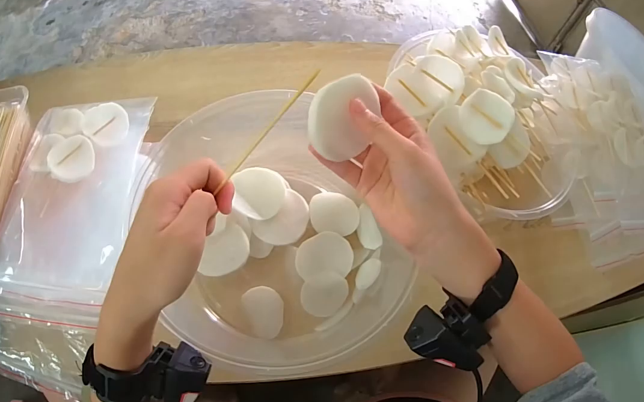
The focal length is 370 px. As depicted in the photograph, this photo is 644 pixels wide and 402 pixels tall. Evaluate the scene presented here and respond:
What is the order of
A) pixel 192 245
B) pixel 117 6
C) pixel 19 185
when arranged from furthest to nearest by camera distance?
pixel 117 6, pixel 19 185, pixel 192 245

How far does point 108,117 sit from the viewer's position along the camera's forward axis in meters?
0.363

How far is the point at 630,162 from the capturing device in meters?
0.340

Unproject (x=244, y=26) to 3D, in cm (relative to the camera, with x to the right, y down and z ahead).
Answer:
(-30.0, -66.9, 129.1)

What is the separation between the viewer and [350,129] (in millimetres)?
258

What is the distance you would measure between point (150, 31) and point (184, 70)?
1078mm

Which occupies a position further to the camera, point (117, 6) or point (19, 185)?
point (117, 6)

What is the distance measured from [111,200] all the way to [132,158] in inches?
2.17

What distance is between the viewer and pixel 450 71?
0.310 m

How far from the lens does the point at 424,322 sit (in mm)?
247

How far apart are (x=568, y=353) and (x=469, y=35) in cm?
34.2

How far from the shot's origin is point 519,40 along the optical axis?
1567 millimetres

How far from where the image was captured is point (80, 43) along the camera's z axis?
3.960 feet

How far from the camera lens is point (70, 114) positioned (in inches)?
14.53

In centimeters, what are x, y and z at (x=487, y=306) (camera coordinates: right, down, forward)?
(12.4, 8.1, 25.2)

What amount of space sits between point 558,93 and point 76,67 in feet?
2.254

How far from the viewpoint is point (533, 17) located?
1492 millimetres

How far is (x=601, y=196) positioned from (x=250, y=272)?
40.3 centimetres

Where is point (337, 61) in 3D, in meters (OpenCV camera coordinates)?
(0.020, -0.189, 0.476)

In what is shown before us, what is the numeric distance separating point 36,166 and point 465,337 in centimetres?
44.3

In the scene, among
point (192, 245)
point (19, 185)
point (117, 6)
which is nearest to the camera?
point (192, 245)
